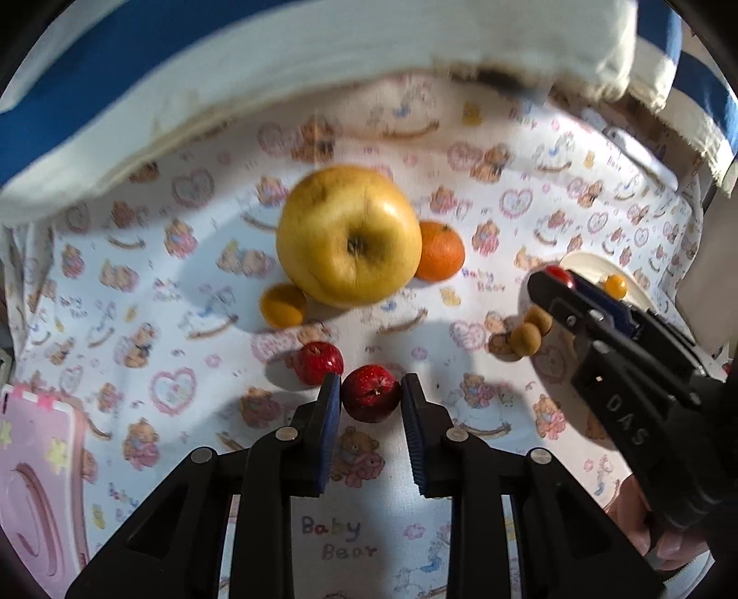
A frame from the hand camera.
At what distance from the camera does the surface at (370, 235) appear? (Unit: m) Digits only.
0.142
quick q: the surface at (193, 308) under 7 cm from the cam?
No.
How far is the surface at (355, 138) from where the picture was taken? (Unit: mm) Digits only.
163
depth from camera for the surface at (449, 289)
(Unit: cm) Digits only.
21.4
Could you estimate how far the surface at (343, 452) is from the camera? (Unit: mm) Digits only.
136
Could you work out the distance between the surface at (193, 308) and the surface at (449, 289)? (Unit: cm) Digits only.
19.6
